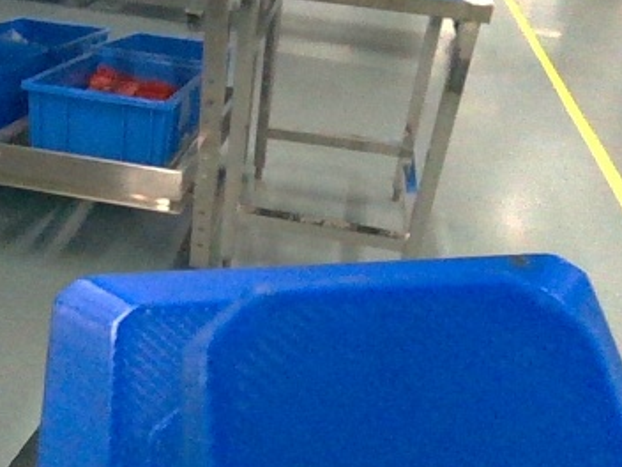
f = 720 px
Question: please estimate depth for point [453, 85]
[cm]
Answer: 160.2 cm.

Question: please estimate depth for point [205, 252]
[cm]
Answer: 181.9 cm.

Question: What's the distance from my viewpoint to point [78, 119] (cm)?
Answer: 157.2 cm.

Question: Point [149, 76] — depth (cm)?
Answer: 195.4 cm.

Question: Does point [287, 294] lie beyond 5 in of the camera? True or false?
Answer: False.

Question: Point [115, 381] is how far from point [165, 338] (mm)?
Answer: 6 mm.

